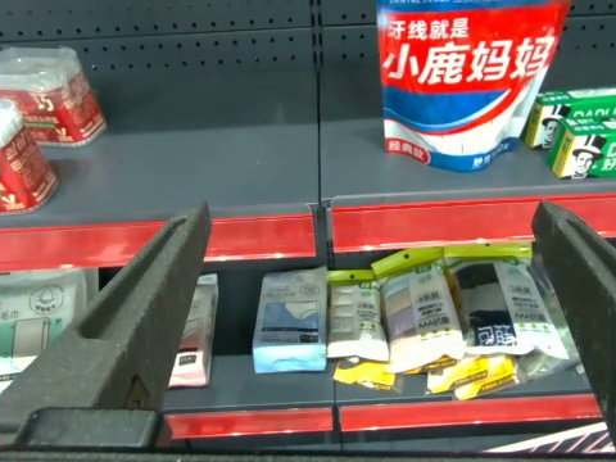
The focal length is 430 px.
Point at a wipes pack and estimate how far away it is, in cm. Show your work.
Position in the image: (289, 334)
Opposite edges: (290, 272), (290, 371)
Size in pixels = 371 - 272 = 99 px
Physical size ≈ 17.8 cm
Depth = focal length * physical size / size in pixels = 430 * 17.8 / 99 = 77.3 cm
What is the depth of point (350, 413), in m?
0.68
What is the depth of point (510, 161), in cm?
40.6
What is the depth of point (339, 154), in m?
0.43
